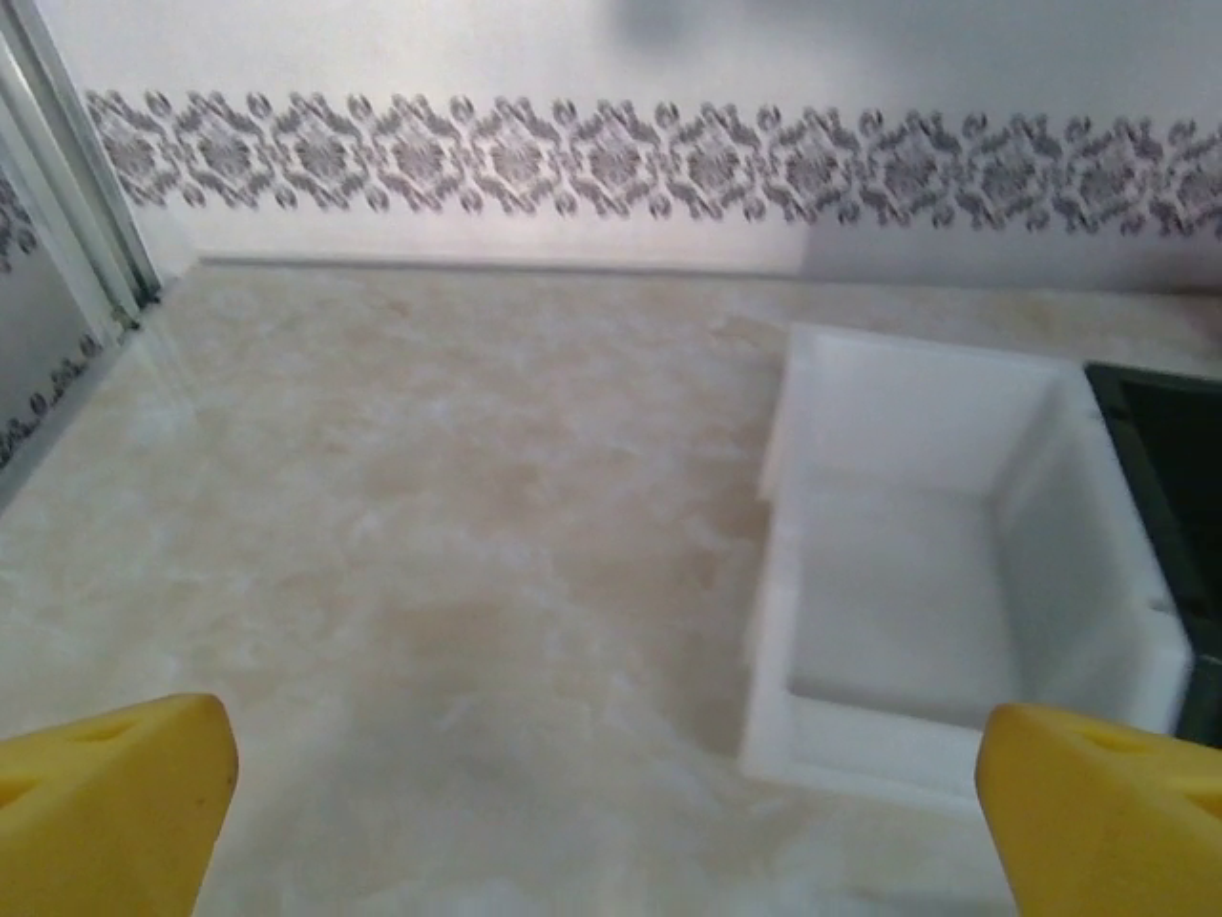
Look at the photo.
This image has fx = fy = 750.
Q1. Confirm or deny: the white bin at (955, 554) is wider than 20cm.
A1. Nope

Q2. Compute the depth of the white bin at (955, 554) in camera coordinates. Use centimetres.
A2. ~33.5cm

